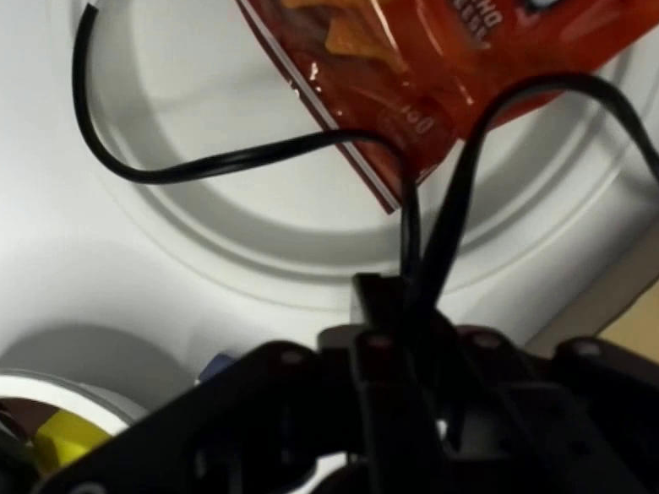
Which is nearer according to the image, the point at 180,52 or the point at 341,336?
the point at 341,336

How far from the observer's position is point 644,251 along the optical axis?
234 mm

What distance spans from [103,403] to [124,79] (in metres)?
0.128

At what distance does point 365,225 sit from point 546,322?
0.078 meters

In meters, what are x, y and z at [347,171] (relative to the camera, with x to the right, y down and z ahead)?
(0.007, -0.030, 0.244)

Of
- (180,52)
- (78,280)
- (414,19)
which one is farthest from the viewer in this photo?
(78,280)

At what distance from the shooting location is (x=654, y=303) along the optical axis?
0.238 meters

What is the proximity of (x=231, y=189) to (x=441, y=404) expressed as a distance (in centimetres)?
14.9

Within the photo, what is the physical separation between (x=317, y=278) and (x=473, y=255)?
59mm

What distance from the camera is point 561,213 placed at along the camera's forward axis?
0.228m

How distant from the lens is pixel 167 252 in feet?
0.805

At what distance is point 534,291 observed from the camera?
0.246 metres

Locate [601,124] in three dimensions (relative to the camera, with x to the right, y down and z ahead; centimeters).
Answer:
(9.2, -4.2, 22.1)

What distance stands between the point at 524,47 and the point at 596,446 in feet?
0.425

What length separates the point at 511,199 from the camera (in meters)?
0.231

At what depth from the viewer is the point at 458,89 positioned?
0.195 metres

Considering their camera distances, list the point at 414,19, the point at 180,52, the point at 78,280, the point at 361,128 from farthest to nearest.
the point at 78,280 > the point at 180,52 > the point at 361,128 > the point at 414,19

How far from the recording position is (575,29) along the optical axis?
184 millimetres

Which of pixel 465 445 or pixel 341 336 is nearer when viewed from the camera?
pixel 465 445

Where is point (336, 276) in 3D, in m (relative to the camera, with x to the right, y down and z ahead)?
(0.002, 0.012, 0.242)

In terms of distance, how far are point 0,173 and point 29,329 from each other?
0.239 feet

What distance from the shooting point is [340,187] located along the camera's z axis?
24.6 cm

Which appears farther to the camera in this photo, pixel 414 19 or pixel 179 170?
pixel 179 170
